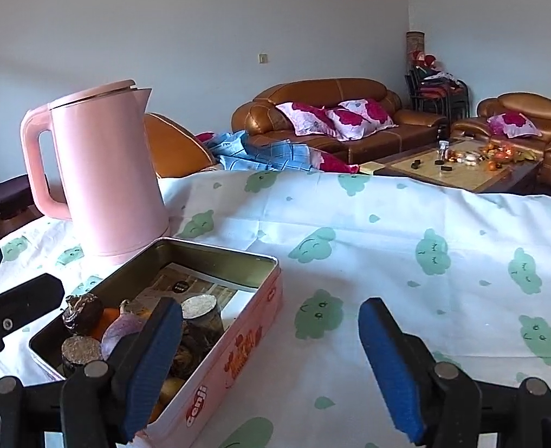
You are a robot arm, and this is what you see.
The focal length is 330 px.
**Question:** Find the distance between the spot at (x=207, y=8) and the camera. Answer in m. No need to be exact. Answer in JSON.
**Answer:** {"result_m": 2.3}

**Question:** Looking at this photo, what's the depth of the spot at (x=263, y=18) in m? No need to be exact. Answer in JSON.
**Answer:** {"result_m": 2.6}

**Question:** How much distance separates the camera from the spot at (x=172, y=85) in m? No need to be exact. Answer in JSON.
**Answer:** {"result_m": 2.4}

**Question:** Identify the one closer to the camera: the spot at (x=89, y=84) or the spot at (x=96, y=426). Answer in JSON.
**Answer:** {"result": "spot at (x=96, y=426)"}

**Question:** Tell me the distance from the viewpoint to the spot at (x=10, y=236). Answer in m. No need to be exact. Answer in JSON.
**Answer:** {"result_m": 0.4}

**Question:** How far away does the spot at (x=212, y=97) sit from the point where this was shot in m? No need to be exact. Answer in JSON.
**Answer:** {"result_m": 2.6}

